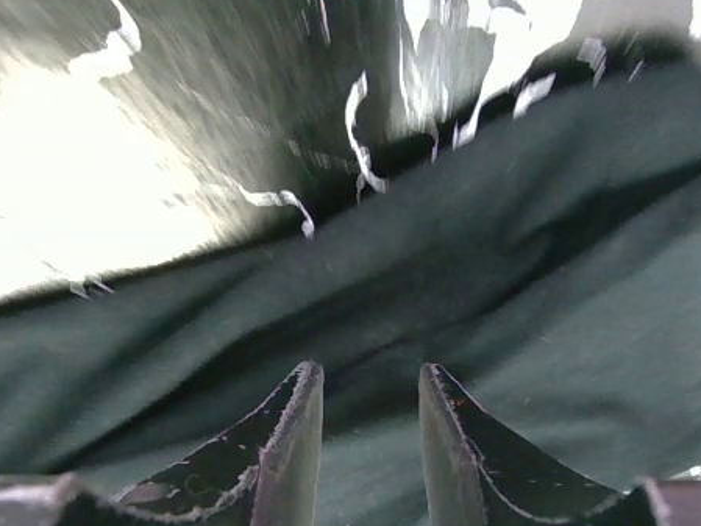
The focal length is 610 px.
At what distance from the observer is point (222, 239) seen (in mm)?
161

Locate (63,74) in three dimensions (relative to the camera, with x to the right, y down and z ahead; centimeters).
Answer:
(-6.2, -4.1, 13.6)

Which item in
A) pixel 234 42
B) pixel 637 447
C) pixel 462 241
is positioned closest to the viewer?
pixel 234 42

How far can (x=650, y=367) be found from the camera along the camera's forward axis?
0.198 metres

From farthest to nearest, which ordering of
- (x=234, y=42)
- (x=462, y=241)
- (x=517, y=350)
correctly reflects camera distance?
(x=517, y=350), (x=462, y=241), (x=234, y=42)

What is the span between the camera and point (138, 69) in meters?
0.137

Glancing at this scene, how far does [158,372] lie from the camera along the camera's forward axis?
0.559 feet

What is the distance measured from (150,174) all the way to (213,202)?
0.016 m

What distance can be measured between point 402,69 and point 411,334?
0.236ft

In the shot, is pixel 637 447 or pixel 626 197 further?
pixel 637 447

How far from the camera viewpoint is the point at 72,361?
0.567ft

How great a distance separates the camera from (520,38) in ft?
0.471

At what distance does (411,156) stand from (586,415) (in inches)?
4.54

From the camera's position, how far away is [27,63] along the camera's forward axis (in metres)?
0.134

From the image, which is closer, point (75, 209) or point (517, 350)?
point (75, 209)

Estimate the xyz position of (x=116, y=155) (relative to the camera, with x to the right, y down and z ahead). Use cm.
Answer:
(-5.5, -2.5, 14.7)

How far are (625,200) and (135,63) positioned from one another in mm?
121

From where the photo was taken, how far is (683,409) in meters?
0.206

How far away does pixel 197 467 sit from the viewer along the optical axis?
3.41 inches

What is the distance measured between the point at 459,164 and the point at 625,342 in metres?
0.089

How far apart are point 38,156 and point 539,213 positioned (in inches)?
4.74

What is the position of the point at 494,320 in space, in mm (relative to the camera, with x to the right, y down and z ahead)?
(41, 17, 174)

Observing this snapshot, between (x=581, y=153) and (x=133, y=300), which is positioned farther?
(x=133, y=300)
